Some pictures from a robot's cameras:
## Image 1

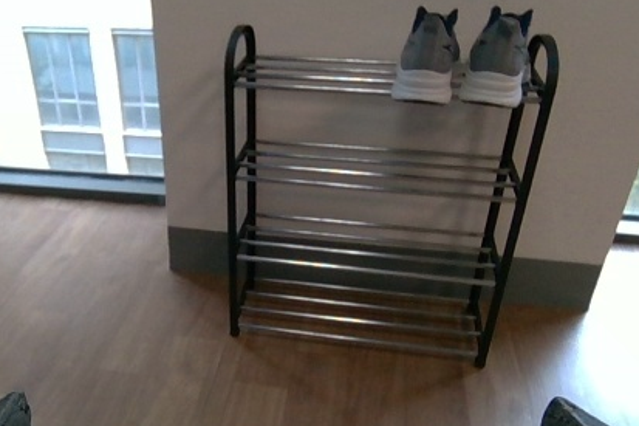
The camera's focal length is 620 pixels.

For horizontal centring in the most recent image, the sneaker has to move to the left.
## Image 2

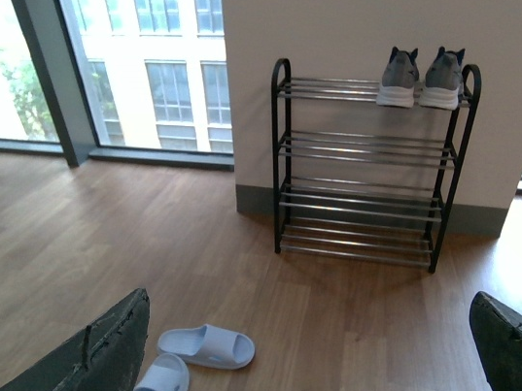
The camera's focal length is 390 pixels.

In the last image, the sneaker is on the right.
